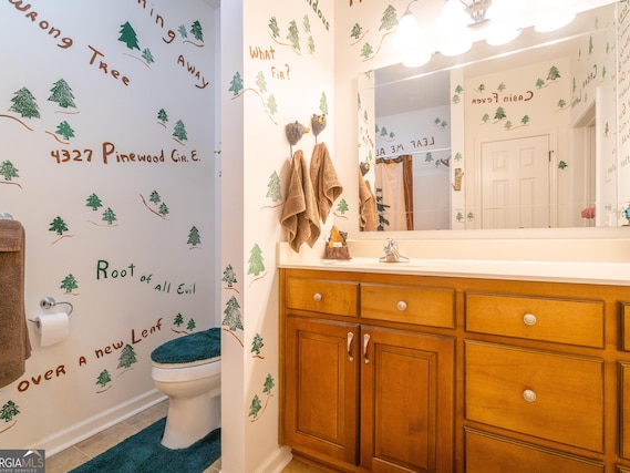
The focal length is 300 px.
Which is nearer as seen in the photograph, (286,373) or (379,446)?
(379,446)

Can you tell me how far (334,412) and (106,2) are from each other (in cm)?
250

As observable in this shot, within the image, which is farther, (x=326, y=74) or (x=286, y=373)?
(x=326, y=74)

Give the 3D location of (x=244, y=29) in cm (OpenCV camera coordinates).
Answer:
(-29, -85, 126)

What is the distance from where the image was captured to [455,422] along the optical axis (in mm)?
1039

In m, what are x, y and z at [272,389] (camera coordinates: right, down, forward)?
(-0.19, 0.71, 1.41)

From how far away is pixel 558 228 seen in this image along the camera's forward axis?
1.34 metres

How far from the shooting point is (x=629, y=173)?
121 centimetres

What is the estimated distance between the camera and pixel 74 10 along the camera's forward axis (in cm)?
166

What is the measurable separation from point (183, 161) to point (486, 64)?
6.54ft

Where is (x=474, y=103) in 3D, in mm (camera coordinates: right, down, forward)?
(825, -685, 1523)

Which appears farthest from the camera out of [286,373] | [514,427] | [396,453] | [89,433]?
[89,433]

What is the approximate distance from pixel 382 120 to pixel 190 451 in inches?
80.5

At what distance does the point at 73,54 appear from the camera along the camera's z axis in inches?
65.3

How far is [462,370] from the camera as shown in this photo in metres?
1.03

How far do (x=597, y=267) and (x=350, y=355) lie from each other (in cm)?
100

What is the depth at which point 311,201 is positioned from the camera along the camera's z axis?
1466 millimetres

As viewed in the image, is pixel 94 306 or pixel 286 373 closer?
pixel 286 373

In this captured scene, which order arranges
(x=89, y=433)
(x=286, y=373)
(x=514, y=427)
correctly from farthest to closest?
1. (x=89, y=433)
2. (x=286, y=373)
3. (x=514, y=427)

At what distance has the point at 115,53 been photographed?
1.84 meters

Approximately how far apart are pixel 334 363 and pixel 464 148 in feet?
4.09

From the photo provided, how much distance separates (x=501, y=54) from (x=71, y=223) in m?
2.37

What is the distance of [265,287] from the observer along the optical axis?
1.38m
